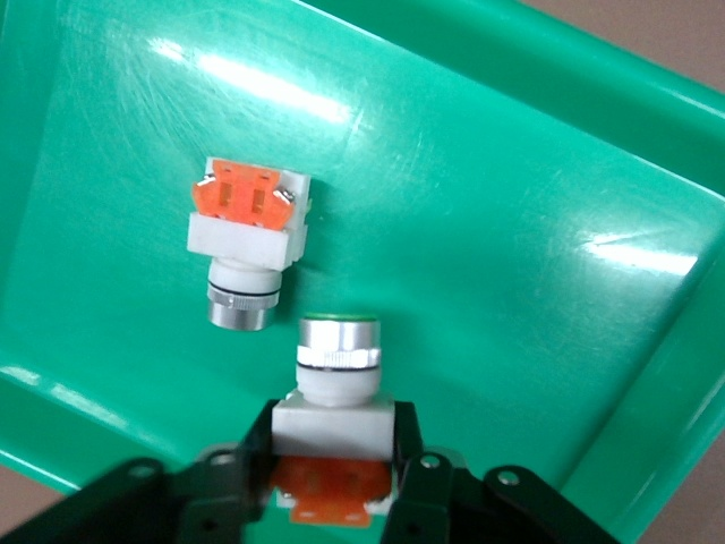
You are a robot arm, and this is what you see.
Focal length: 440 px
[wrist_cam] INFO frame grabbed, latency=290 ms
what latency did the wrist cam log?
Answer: The logged latency was 290 ms.
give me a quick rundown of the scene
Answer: A black gripper is holding a white and orange part with a silver collar over a green tray. A similar part lies on the tray floor, up and to the left of the held one. Bright light reflects off the shiny plastic, and a brown surface shows at the corners.
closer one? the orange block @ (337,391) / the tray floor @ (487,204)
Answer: the orange block
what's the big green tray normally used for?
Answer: Holding or carrying small items.
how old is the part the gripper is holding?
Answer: Can't tell its age from a photo.
